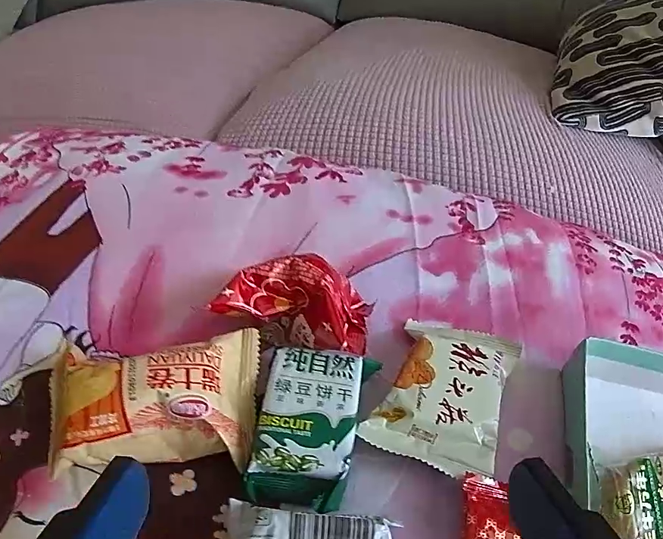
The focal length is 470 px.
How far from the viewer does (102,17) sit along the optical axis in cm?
74.7

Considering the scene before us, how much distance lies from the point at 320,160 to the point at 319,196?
5.3 cm

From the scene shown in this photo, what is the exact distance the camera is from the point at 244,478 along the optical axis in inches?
6.81

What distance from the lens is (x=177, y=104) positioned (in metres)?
0.490

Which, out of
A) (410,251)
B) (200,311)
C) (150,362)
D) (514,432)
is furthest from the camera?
(410,251)

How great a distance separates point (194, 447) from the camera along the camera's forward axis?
18.5 cm

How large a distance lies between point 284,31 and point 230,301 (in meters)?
0.663

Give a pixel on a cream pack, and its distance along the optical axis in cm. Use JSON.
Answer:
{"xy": [442, 406], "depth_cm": 20.6}

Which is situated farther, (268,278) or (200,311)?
(200,311)

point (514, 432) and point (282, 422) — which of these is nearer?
point (282, 422)

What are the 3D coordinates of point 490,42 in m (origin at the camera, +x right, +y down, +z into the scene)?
(0.266, -0.394, 0.692)

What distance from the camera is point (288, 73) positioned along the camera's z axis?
0.541 meters

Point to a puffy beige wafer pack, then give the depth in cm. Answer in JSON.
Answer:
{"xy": [152, 403], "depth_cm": 17.5}

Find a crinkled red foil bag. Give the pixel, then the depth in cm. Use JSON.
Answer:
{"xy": [289, 291], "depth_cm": 22.0}

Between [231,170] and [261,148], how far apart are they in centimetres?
5.0

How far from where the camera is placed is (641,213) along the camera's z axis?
1.238ft

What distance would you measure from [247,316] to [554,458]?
17.2 centimetres

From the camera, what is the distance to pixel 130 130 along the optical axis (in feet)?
1.447

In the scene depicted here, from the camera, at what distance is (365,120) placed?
1.425 feet

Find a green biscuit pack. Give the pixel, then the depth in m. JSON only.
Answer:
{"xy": [308, 422], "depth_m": 0.187}

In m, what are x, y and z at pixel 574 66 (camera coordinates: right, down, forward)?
(0.284, -0.250, 0.462)
